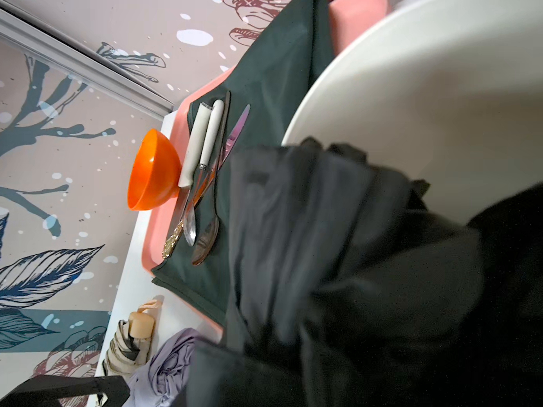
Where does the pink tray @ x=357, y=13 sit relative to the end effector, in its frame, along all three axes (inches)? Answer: Looks like 2.5 inches right, 5.3 inches up and 7.1 inches forward.
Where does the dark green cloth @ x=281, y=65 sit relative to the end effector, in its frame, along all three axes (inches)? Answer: Looks like 0.3 inches right, 4.1 inches up and 8.4 inches forward.
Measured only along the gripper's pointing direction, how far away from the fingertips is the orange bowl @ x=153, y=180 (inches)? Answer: Around 10.7 inches forward.
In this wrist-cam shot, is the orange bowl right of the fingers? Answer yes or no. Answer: No
